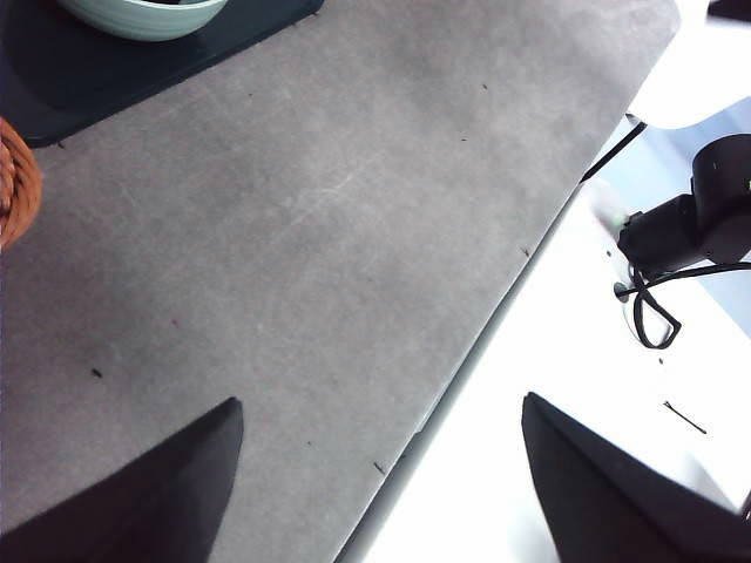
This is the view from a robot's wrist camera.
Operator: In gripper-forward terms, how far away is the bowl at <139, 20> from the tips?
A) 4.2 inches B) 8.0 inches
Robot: B) 8.0 inches
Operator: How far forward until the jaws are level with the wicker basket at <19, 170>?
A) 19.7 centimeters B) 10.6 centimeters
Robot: B) 10.6 centimeters
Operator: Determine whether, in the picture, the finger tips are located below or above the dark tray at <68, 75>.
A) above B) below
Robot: B) below
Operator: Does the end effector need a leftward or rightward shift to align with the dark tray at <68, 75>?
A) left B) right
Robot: A) left
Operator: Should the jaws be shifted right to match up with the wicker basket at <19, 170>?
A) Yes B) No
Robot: B) No
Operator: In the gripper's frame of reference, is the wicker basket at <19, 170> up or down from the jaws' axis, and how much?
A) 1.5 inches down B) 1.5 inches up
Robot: B) 1.5 inches up
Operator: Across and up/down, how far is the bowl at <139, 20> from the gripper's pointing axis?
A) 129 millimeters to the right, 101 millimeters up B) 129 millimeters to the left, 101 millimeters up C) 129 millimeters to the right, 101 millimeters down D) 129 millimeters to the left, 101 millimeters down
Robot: B) 129 millimeters to the left, 101 millimeters up
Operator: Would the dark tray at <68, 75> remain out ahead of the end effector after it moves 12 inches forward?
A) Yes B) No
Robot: B) No
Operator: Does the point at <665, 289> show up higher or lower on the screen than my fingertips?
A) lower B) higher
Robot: B) higher
